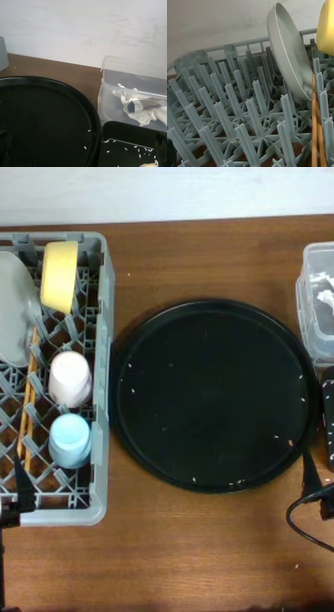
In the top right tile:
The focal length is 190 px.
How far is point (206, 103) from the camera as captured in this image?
36.8 cm

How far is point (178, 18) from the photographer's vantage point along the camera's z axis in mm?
632

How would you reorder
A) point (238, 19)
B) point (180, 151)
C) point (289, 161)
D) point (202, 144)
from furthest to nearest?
point (238, 19), point (202, 144), point (180, 151), point (289, 161)

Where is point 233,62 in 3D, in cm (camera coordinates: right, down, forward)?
(-4.6, -5.8, 52.3)

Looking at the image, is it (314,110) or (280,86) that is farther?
(280,86)

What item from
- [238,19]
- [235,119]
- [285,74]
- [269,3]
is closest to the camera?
[285,74]

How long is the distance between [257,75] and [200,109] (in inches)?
6.76

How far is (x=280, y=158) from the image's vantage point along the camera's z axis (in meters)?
0.270

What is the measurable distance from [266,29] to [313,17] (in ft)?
0.492

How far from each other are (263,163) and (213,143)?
80 millimetres

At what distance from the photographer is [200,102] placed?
0.447 metres

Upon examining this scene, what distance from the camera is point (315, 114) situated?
0.266 meters

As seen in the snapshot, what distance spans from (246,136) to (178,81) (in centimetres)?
35.8

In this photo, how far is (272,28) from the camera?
269 mm

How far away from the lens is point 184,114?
0.433 meters

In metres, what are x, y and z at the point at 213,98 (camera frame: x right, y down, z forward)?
(-0.088, 0.035, 0.458)

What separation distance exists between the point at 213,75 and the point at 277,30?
0.188m

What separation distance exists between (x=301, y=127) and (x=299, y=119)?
0.022 m

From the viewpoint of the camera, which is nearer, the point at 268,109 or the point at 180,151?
the point at 180,151

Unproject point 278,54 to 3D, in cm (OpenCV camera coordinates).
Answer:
(4.1, -4.2, 26.5)

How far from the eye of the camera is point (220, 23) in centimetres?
60.9

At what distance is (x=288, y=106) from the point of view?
276 mm

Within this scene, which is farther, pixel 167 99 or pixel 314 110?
pixel 167 99
